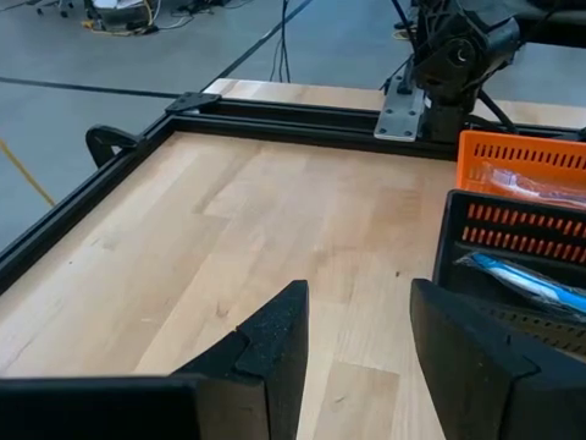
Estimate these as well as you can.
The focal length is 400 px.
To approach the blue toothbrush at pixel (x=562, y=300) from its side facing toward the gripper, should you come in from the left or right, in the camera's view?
Left.
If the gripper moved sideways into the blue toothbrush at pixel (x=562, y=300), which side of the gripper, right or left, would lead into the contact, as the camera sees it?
Right.
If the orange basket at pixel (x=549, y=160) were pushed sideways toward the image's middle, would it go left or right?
Left.
